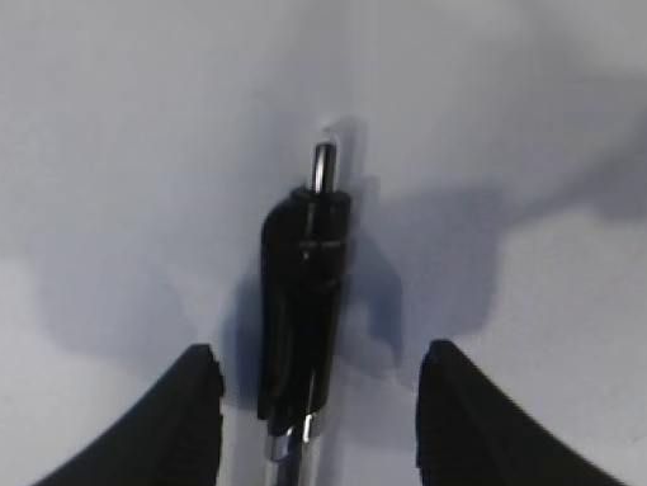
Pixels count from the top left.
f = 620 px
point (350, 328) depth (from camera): 12.7 cm.
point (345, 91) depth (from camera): 11.2 cm.
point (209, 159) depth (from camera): 11.5 cm.
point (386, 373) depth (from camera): 13.0 cm.
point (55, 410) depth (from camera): 12.9 cm.
